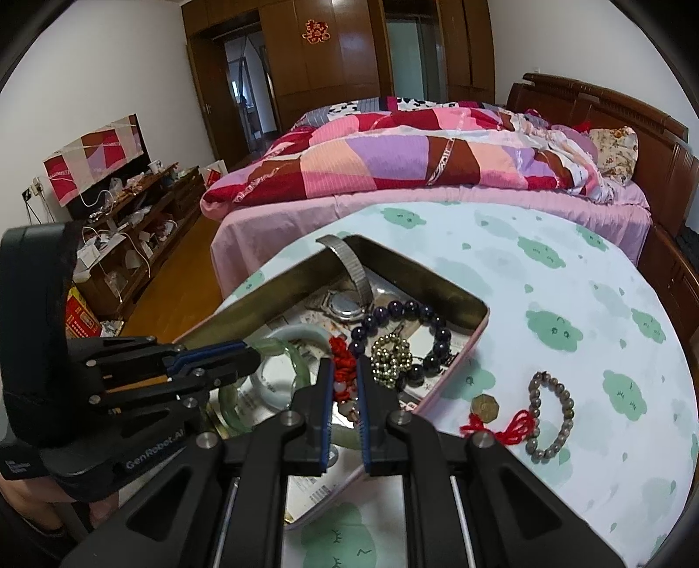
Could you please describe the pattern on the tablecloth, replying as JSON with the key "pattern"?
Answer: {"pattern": "green cloud-like shapes on a white background"}
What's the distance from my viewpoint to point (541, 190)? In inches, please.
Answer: Approximately 27.5 inches.
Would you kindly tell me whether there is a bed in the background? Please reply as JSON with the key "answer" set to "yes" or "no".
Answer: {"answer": "yes"}
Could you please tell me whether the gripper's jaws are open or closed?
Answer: The gripper is slightly open, with a narrow gap between its jaws.
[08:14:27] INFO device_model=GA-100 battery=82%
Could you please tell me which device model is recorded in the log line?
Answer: The recorded device model is GA-100.
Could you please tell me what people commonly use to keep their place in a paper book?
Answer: A bookmark
